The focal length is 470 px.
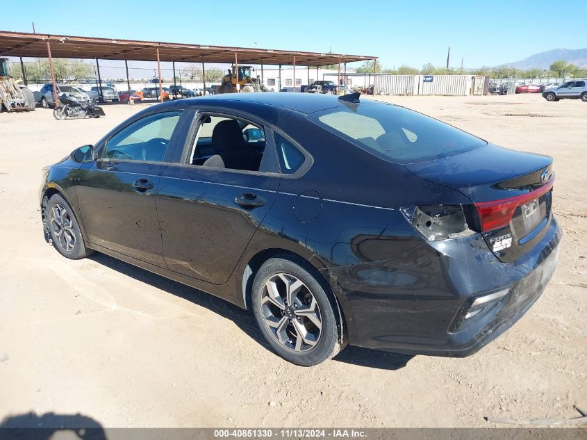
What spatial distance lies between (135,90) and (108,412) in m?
63.9

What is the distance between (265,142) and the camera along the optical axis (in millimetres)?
3189

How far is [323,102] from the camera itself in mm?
3494

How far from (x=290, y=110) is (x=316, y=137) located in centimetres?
40

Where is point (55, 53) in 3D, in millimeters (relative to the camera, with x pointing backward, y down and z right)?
(-37250, -13254, -18966)

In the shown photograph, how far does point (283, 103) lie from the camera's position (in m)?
3.37

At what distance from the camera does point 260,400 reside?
2779 mm

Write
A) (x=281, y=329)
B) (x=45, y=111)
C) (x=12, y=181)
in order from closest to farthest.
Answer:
(x=281, y=329) < (x=12, y=181) < (x=45, y=111)

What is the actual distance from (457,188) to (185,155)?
2.07m

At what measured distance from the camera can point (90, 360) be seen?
318 centimetres

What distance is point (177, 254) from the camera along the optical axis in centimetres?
362

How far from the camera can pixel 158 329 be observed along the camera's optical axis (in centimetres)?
356

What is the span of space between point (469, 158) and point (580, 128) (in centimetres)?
1695

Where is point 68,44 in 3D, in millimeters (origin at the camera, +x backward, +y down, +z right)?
(-28844, -10864, -13913)

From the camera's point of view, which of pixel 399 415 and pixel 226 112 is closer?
pixel 399 415

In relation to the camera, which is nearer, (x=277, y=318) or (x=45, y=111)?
(x=277, y=318)

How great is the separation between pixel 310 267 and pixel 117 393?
4.62 feet

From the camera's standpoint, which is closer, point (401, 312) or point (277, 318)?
point (401, 312)

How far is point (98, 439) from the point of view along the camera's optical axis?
8.16 feet

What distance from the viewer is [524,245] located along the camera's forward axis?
264cm

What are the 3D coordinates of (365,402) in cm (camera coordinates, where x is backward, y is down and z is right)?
(-273, 107, 42)

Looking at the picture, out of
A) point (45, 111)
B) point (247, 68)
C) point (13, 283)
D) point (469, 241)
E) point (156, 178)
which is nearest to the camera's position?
point (469, 241)

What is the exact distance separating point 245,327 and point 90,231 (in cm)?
195
